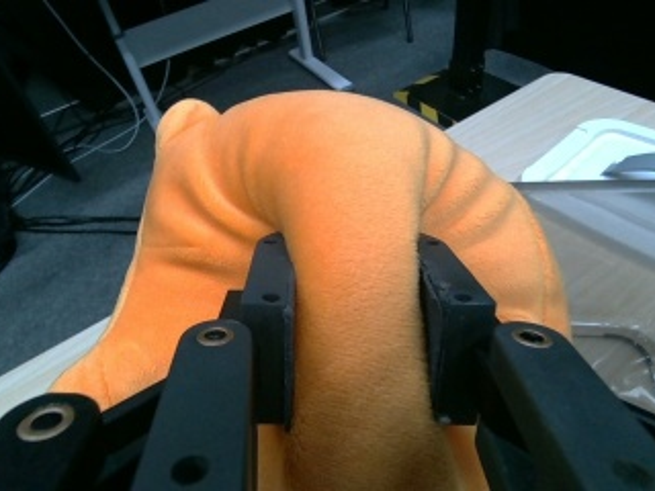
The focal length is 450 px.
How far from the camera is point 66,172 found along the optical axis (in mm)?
1480

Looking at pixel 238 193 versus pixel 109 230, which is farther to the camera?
pixel 109 230

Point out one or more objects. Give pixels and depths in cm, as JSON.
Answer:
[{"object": "orange plush pumpkin", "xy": [336, 254], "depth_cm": 8.7}]

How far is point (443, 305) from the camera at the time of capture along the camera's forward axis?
0.078 meters

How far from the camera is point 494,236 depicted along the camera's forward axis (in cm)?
11.2

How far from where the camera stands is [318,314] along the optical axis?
8.5 centimetres

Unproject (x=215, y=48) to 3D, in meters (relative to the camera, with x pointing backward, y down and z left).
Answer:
(-2.200, -0.991, 0.560)

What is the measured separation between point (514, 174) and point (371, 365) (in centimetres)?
45.3

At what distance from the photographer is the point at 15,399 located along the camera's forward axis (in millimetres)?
371

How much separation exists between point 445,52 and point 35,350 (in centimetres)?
194.9

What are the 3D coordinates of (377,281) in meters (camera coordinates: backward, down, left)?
(-0.086, 0.007, -0.010)

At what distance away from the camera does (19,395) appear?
0.373 meters

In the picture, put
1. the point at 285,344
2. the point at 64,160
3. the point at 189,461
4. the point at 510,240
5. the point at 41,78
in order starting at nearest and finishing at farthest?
the point at 189,461
the point at 285,344
the point at 510,240
the point at 64,160
the point at 41,78

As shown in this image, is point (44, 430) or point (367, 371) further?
point (367, 371)

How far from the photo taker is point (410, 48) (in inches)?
82.20

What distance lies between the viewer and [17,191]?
1721 mm

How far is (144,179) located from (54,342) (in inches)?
27.52

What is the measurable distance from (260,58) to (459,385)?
2.385 metres
